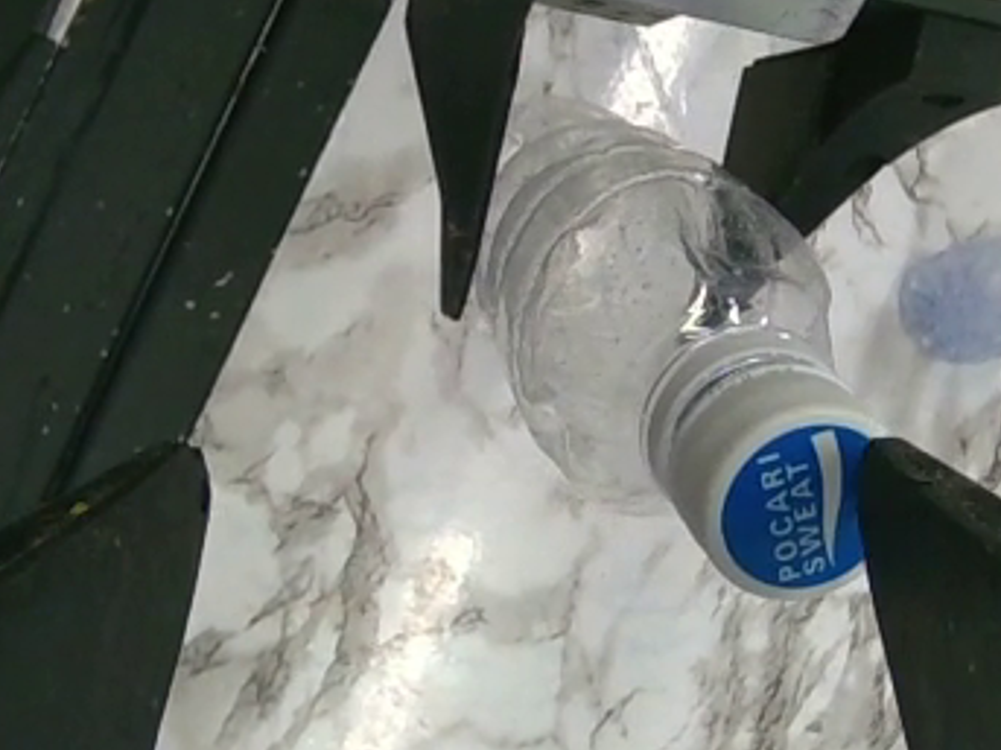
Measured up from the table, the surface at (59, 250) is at 0 cm.
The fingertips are 29 cm off the table.
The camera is 44 cm above the table.
